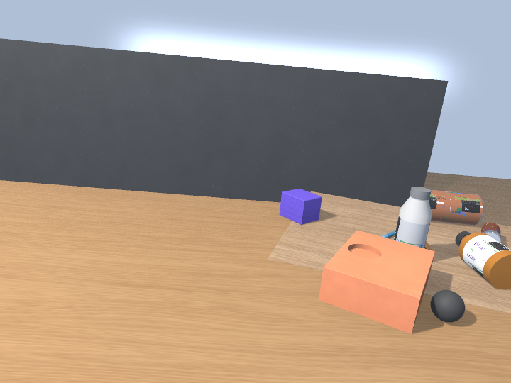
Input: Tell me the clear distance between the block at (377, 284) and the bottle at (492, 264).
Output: 8.0 cm
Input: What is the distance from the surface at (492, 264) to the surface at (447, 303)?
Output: 15.2 cm
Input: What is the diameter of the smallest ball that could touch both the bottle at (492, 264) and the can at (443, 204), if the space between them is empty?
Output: 13.4 cm
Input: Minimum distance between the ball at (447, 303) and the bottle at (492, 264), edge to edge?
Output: 11.4 cm
